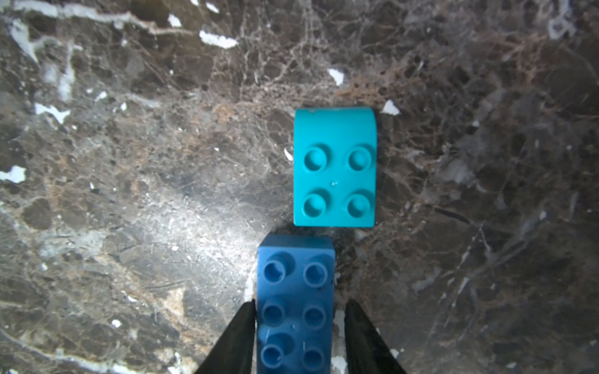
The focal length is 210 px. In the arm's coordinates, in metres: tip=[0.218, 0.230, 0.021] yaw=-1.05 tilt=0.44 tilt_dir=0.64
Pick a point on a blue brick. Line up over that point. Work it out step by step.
Blue brick: pixel (296, 260)
Where the gripper would land: (297, 312)
Offset right in the picture ≈ 0.000 m
Offset up in the picture ≈ 0.026 m
Picture right, in the arm's axes = (cos(yaw), sin(yaw)) = (cos(-1.05), sin(-1.05)) = (0.498, -0.867)
Picture up, in the arm's axes = (-sin(yaw), cos(yaw)) = (0.867, 0.498)
Move = offset right * picture right + offset up * picture up = 0.000 * (0.498, -0.867) + 0.026 * (0.867, 0.498) = (0.023, 0.013) m
Goal = tip + move = (0.218, 0.230) + (0.023, 0.013) = (0.241, 0.243) m
Length of the move = sqrt(0.023^2 + 0.013^2) = 0.026 m
Lined up to begin with (within 0.02 m)? 0.026 >= 0.02, so no
